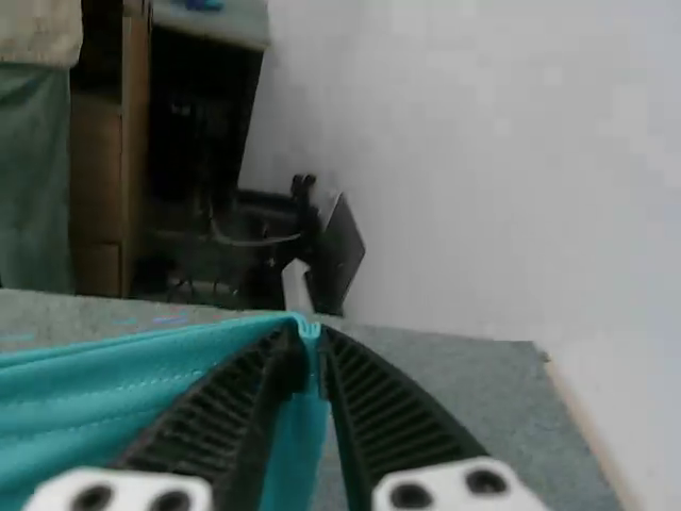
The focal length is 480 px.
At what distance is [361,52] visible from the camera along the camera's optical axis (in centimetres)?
111.1

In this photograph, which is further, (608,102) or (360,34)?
(360,34)

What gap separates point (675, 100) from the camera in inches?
17.15

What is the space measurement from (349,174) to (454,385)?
70.4 centimetres

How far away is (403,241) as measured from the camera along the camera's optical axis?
85.6cm

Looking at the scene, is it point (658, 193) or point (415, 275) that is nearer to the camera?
point (658, 193)

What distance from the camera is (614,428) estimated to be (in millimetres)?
469

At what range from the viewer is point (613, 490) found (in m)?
0.449

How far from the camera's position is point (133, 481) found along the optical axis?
7.3 cm

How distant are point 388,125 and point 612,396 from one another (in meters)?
0.637

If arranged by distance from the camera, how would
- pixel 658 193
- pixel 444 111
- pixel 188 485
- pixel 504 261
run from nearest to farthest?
pixel 188 485 → pixel 658 193 → pixel 504 261 → pixel 444 111

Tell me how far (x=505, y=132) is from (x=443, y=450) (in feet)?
2.061

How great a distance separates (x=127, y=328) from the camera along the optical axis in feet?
1.399

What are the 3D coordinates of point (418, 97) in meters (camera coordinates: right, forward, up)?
(0.149, 0.859, 0.268)

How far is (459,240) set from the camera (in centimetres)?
71.7

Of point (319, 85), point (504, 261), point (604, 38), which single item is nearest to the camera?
point (604, 38)

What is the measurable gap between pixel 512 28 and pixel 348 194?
53.1cm

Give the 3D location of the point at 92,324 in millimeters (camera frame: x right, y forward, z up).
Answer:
(-210, 421, -65)

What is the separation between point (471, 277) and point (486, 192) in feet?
0.394

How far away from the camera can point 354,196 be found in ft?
3.514

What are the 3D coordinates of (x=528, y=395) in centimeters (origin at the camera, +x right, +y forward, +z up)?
(19.9, 50.0, -15.1)

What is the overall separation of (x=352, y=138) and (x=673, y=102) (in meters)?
0.739

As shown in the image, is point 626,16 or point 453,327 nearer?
point 626,16
